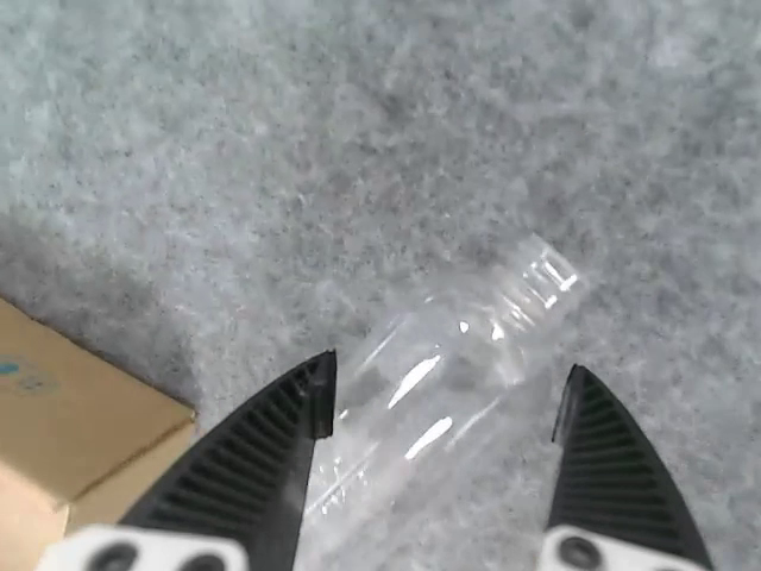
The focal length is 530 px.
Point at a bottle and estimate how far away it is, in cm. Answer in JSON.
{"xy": [429, 374], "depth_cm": 15.7}
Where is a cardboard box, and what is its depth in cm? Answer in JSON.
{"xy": [88, 434], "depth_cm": 14.9}
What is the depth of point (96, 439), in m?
0.149
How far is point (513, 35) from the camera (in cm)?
13.6
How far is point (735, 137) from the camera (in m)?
0.128
